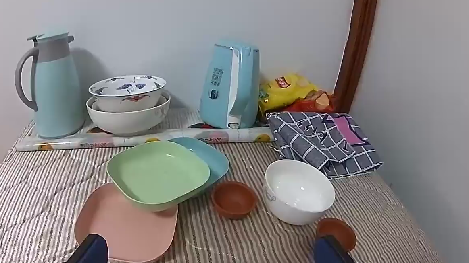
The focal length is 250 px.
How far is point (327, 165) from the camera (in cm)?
50.4
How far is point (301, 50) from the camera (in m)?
0.66
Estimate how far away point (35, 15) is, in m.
0.42
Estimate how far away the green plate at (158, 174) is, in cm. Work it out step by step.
Actual size ≈ 13.3 cm
Opposite edges: (121, 191), (196, 155)
Size in the image = √((196 - 121)² + (191 - 155)²) = 83 px
Depth = focal length × actual size / size in the image = 250 × 13.3 / 83 = 40.1 cm
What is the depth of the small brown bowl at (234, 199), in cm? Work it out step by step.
Actual size ≈ 6.9 cm
Opposite edges: (213, 190), (252, 209)
Size in the image = √((252 - 213)² + (209 - 190)²) = 43 px
Depth = focal length × actual size / size in the image = 250 × 6.9 / 43 = 40.1 cm
